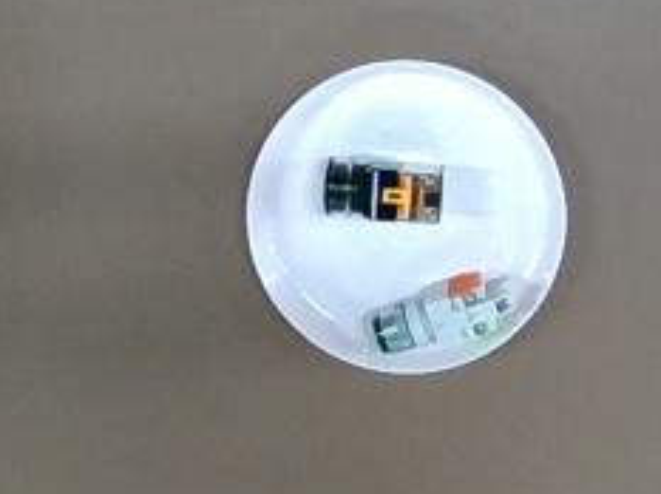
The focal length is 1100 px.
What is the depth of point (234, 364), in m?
0.671
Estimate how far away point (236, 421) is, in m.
0.677
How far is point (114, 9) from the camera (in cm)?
63.6
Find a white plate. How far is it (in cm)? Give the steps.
Pixel: (324, 265)
Endpoints: (248, 217), (565, 217)
Apparent span = 565 - 248 = 317 px
Physical span ≈ 18.5 cm
Depth = focal length · physical span / apparent span = 1100 · 18.5 / 317 = 64.2 cm
